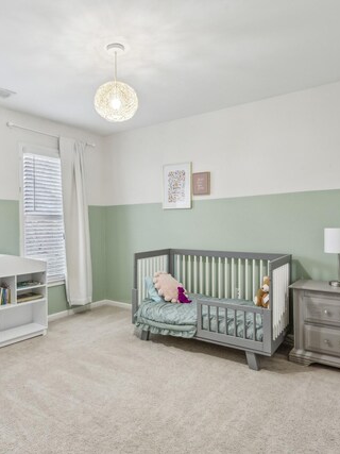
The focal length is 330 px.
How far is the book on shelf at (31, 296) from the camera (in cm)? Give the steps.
Edges: (16, 300), (43, 295)
Actual span ≈ 29.5 cm
Span in pixels = sqrt((43 - 16)^2 + (300 - 295)^2) = 27 px
Depth = focal length * actual span / span in pixels = 330 * 29.5 / 27 = 360.6 cm
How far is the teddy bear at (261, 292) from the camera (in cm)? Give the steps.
Edges: (265, 276), (262, 307)
Actual span ≈ 27.5 cm
Span in pixels = sqrt((265 - 262)^2 + (307 - 276)^2) = 31 px
Depth = focal length * actual span / span in pixels = 330 * 27.5 / 31 = 292.7 cm
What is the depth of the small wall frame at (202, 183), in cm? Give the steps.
Edges: (201, 171), (201, 196)
Actual span ≈ 28.9 cm
Span in pixels = 196 - 171 = 25 px
Depth = focal length * actual span / span in pixels = 330 * 28.9 / 25 = 381.5 cm
